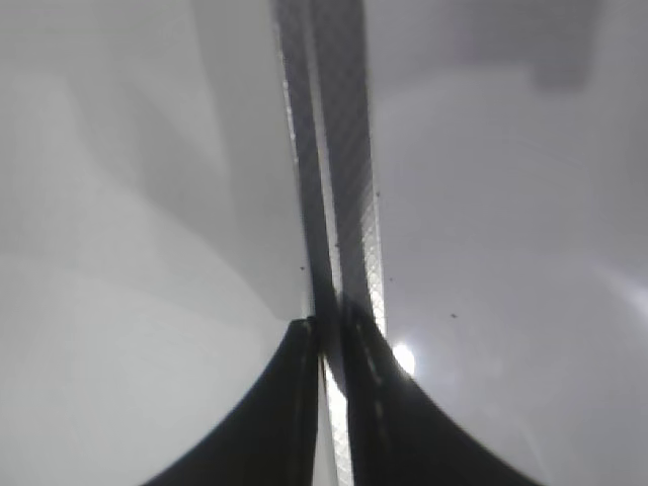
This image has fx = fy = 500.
- distance between the spot at pixel x=85, y=381 and the grey frame rail at pixel x=339, y=152: 9.6 cm.
- distance from camera to the spot at pixel x=16, y=286: 12.7 cm.
